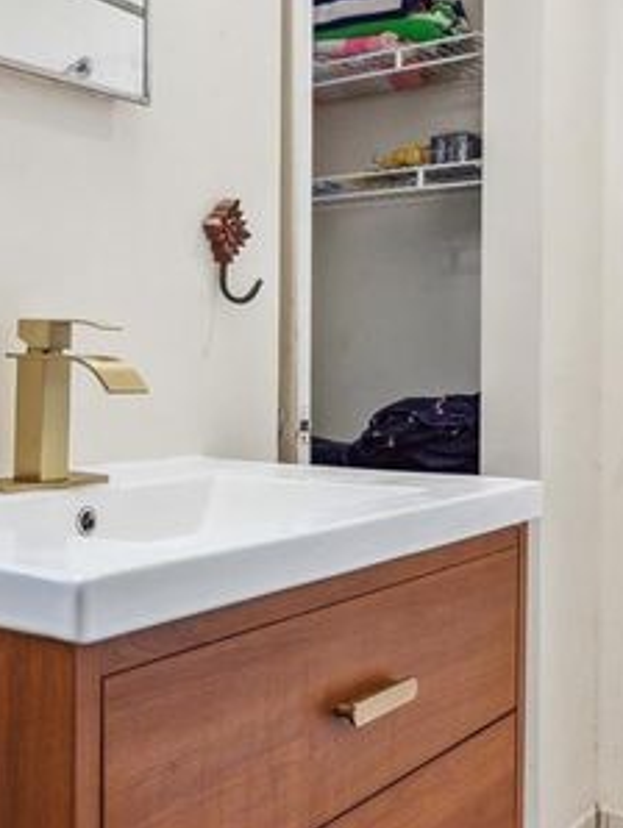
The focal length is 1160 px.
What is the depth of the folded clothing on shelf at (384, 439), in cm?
220.1
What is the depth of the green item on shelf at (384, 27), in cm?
219.1
